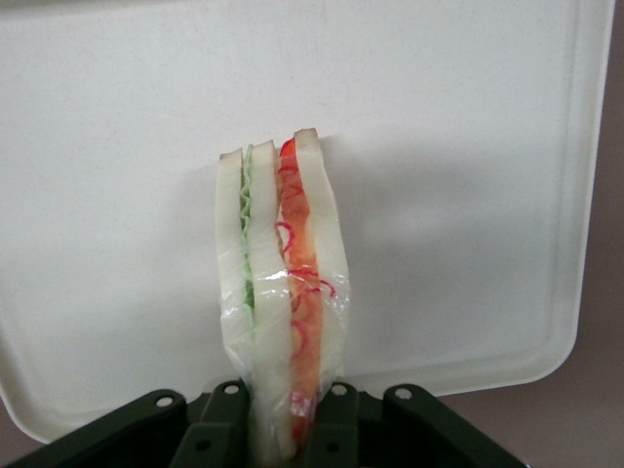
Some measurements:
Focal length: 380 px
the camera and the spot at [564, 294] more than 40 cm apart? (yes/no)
no
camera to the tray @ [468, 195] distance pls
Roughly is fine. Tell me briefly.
23 cm from the camera.
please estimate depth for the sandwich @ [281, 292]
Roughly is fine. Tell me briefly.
14 cm or so.
